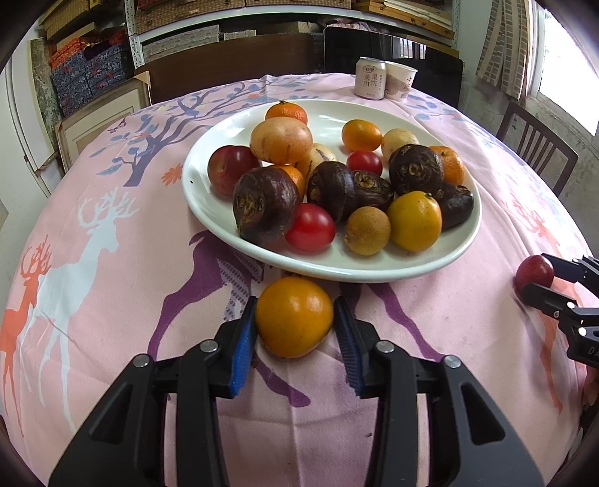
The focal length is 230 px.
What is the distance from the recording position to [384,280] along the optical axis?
101mm

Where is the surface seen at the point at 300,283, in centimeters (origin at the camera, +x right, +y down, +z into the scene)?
(0.2, 1.6, 10.3)

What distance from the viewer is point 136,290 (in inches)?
5.13

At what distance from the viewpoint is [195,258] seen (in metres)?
0.147

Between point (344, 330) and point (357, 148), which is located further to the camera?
point (357, 148)

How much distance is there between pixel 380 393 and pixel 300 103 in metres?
0.294

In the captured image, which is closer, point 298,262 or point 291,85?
point 298,262

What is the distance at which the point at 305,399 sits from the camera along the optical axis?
0.097m

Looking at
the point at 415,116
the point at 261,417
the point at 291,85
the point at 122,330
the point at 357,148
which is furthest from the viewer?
the point at 291,85

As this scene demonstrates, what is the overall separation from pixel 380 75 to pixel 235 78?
842 millimetres

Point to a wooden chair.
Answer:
[535,146]

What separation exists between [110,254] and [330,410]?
19.5 cm

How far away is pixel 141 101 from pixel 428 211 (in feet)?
4.013

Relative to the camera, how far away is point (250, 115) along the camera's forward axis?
0.226 metres

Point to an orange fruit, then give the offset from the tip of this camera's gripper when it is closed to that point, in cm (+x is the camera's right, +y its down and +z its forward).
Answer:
(294, 317), offset (-0.1, -0.5, -3.7)

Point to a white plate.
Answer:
(210, 209)

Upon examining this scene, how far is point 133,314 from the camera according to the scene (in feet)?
0.392

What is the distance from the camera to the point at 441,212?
0.445 feet

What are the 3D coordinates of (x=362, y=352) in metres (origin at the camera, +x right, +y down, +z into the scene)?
(0.024, 0.038, 0.074)

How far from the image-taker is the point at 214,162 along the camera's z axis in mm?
150
